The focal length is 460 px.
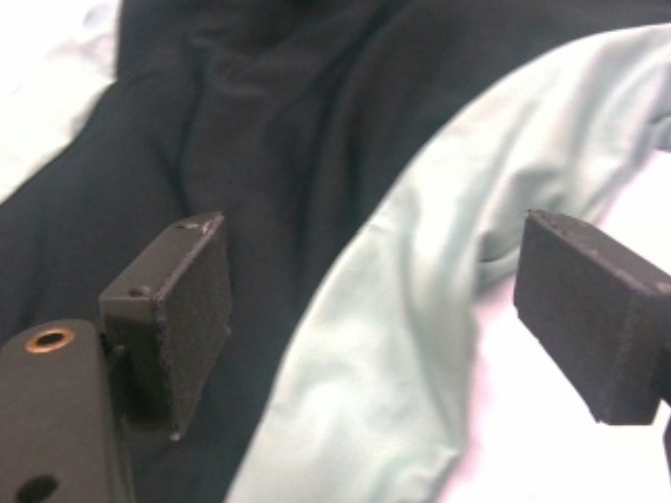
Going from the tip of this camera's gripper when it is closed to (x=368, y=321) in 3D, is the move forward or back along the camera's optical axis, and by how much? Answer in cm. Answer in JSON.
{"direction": "forward", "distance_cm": 3.4}

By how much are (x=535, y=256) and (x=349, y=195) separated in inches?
3.19

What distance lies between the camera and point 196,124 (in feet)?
0.68

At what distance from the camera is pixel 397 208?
159 millimetres

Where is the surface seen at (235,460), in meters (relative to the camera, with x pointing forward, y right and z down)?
(0.141, -0.031, 0.065)

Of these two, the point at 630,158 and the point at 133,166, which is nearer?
the point at 630,158

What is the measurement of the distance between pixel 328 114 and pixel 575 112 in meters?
0.09

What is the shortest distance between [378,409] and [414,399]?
0.43 inches

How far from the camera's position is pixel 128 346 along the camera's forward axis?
0.07 m

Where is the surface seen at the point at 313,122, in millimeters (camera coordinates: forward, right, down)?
(184, -9, -52)

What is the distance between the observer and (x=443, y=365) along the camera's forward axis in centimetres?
13.0

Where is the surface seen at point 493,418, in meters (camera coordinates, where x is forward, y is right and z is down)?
(0.133, 0.047, 0.049)

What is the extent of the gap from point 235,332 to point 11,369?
9.4 cm

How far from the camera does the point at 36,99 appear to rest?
25.5 centimetres

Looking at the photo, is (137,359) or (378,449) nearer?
(137,359)

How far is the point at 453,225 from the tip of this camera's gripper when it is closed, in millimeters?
45

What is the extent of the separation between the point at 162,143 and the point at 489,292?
0.524 feet

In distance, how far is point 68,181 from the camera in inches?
8.81

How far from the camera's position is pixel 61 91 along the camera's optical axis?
0.25 metres

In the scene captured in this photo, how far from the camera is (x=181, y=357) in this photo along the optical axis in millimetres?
78

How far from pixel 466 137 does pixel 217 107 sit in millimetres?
113

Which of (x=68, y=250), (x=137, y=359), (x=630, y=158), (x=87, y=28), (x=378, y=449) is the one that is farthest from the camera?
(x=87, y=28)

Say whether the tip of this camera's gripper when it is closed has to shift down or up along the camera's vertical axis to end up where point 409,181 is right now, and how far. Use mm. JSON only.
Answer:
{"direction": "up", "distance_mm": 33}

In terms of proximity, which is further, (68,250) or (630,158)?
(68,250)

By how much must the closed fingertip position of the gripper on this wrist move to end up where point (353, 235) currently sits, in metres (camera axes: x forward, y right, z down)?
(0.047, -0.004, -0.014)

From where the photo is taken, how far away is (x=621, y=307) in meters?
0.07

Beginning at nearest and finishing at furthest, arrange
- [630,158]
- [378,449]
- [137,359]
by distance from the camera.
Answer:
[137,359]
[378,449]
[630,158]
